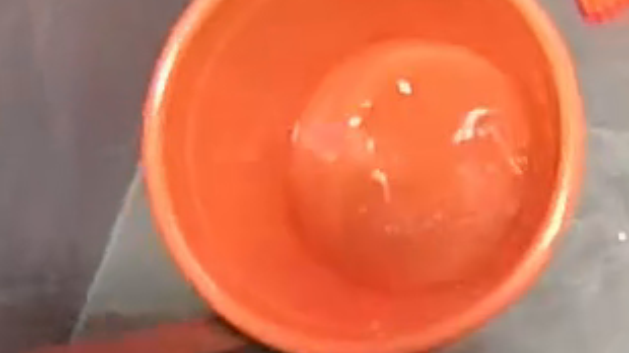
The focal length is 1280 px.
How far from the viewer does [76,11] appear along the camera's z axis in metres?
1.040

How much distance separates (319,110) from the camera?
123.0 cm

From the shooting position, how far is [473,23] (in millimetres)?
1158

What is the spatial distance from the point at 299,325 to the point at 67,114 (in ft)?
0.870

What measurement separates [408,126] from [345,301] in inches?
9.33

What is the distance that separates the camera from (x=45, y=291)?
1.115m

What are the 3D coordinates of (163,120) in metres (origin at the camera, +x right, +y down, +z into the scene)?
(-0.115, -0.042, 0.982)

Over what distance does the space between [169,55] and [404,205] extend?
13.49 inches

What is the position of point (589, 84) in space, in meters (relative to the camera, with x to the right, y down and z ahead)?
(0.262, -0.088, 1.206)

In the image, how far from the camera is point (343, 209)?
1.249 metres

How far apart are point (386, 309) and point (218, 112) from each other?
21.1cm

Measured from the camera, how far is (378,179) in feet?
4.048

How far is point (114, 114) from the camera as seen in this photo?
3.727 ft

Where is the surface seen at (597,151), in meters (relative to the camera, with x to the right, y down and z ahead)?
(0.271, -0.024, 1.213)

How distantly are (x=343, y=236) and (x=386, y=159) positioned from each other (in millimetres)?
89

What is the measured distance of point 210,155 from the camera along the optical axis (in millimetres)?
1042

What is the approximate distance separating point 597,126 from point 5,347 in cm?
57.8

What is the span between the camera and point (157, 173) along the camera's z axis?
99.0 centimetres
